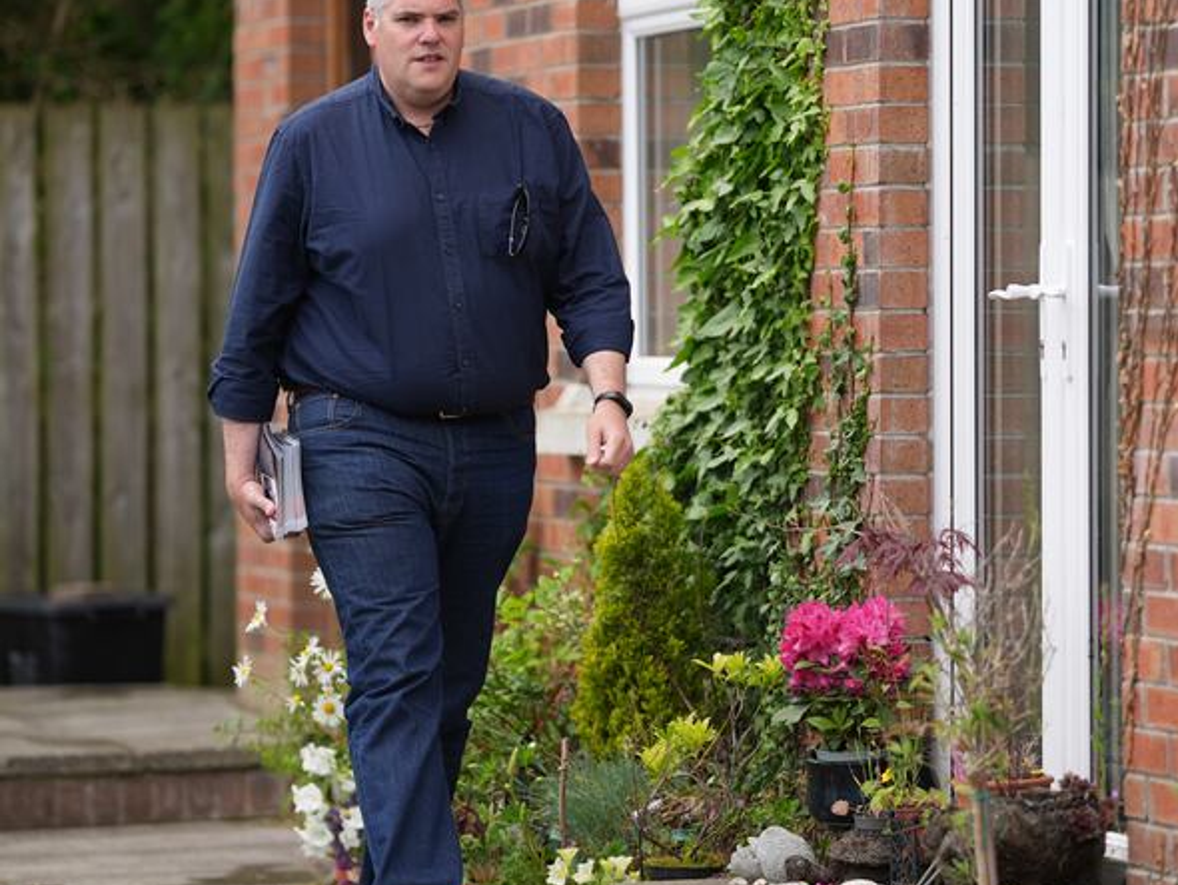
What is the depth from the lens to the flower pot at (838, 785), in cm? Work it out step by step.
Opposite edges: (842, 750), (842, 829)
Real size across the line of sight ≈ 17.0 cm
Size in pixels = 829 − 750 = 79 px
Focal length ≈ 5460 px
Depth = focal length × real size ÷ size in pixels = 5460 × 17.0 ÷ 79 = 1174.9 cm
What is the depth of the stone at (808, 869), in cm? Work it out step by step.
Opposite edges: (784, 868), (829, 871)
Real size across the line of sight ≈ 9.5 cm
Size in pixels = √((829 − 784)² + (871 − 868)²) = 45 px
Depth = focal length × real size ÷ size in pixels = 5460 × 9.5 ÷ 45 = 1152.7 cm
